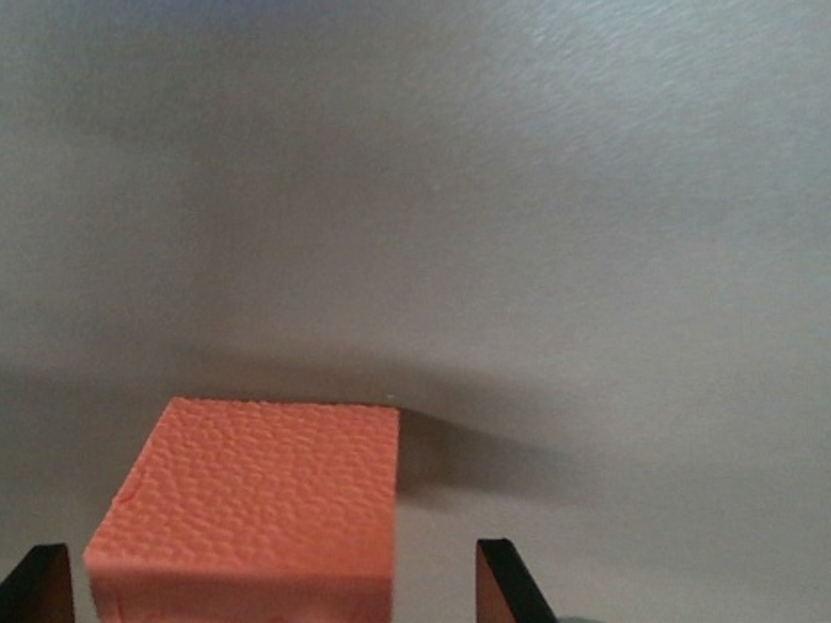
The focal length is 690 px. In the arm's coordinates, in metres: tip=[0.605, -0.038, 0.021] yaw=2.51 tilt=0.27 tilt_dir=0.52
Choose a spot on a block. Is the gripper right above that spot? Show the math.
Block: at (239, 554)
Going straight down, the gripper lands at: (275, 557)
Gap right in the picture ≈ -0.002 m
Gap up in the picture ≈ 0.026 m
Picture right, in the arm's axes = (cos(yaw), sin(yaw)) = (cos(2.51), sin(2.51)) = (-0.807, 0.590)
Picture up, in the arm's axes = (-sin(yaw), cos(yaw)) = (-0.590, -0.807)
Move = gap right · picture right + gap up · picture up = -0.002 · (-0.807, 0.590) + 0.026 · (-0.590, -0.807) = (-0.014, -0.022) m
Goal = tip + move = (0.605, -0.038) + (-0.014, -0.022) = (0.591, -0.060) m
Length of the move = √((-0.014)² + (-0.022)²) = 0.026 m
Lined up (within 0.02 m)? 0.026 ≥ 0.02, so no
